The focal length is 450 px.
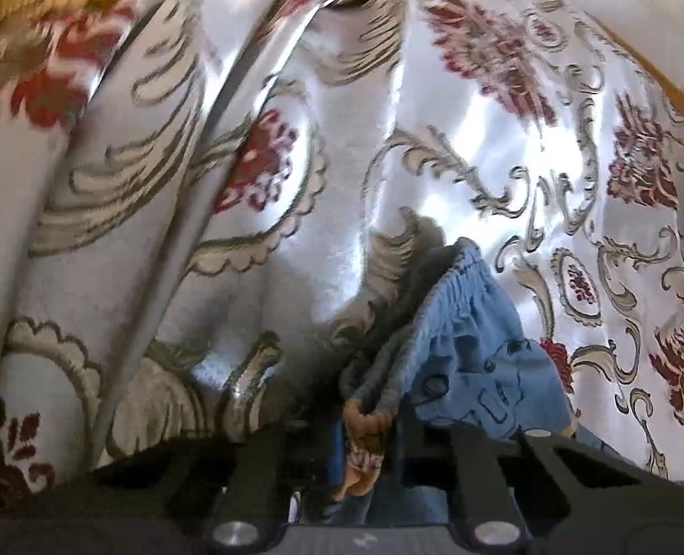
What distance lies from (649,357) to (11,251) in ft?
1.423

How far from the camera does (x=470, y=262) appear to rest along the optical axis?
0.539 feet

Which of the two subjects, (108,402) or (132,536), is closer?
(132,536)

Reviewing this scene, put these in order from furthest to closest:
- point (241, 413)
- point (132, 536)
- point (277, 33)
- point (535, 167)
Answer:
1. point (535, 167)
2. point (277, 33)
3. point (241, 413)
4. point (132, 536)

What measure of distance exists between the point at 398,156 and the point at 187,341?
0.125 meters

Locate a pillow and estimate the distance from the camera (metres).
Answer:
(62,192), 0.096 metres

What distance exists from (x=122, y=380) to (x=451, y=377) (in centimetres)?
11.2

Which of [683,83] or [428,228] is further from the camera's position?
[683,83]

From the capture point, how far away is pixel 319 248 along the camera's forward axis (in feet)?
0.469

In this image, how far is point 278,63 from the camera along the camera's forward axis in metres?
0.147

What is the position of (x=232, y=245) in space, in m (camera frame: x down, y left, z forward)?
(-0.009, 0.029, 0.115)

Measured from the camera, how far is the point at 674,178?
0.472 metres

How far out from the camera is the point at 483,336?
16.8 centimetres

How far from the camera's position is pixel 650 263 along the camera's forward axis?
0.401 meters

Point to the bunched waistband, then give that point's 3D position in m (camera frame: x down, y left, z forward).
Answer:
(458, 300), at (0.008, -0.042, 0.159)

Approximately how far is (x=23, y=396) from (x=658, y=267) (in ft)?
1.737

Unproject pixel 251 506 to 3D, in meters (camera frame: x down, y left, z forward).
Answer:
(0.037, 0.015, 0.065)

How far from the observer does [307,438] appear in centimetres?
9.3

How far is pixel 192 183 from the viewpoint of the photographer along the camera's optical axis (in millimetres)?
115
